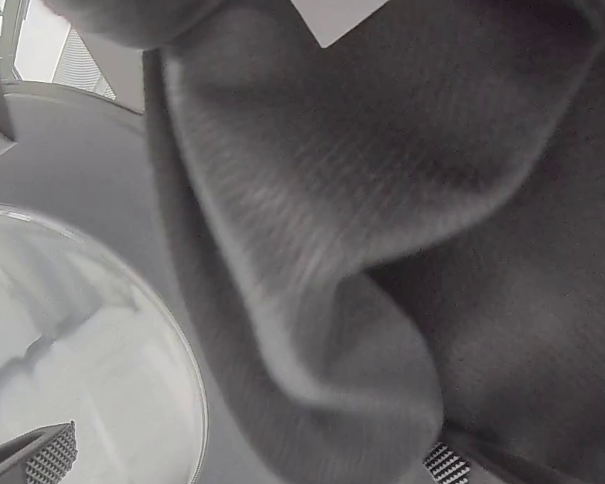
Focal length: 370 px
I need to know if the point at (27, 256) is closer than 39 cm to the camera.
Yep
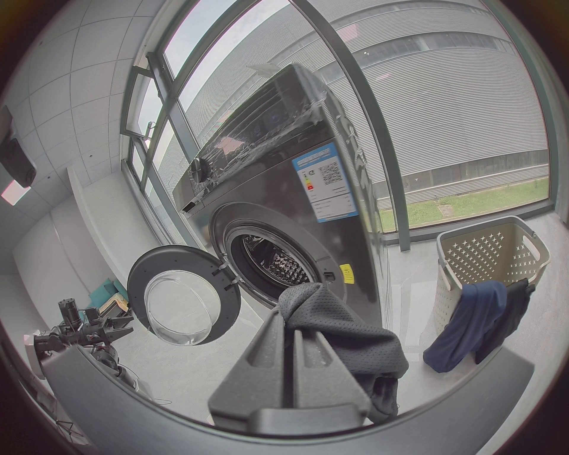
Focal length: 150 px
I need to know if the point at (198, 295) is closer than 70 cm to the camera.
Yep
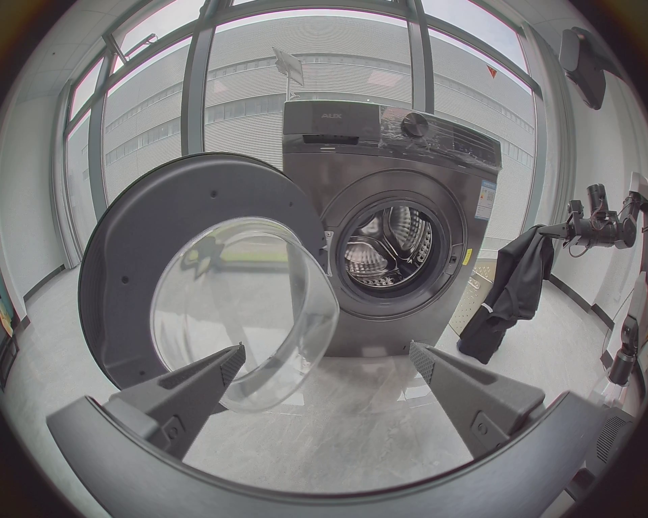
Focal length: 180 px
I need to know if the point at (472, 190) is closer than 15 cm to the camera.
Nope
